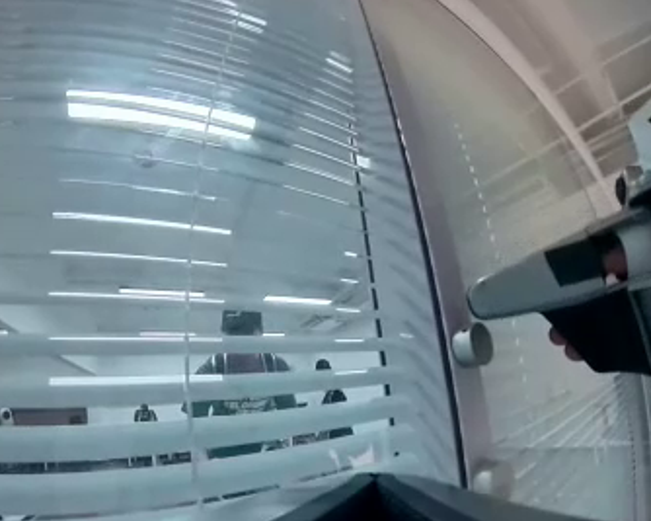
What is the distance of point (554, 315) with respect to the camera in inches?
5.41

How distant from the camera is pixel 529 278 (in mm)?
127

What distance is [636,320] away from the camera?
0.349 ft

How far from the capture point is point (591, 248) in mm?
106

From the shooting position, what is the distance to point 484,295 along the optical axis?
147 mm
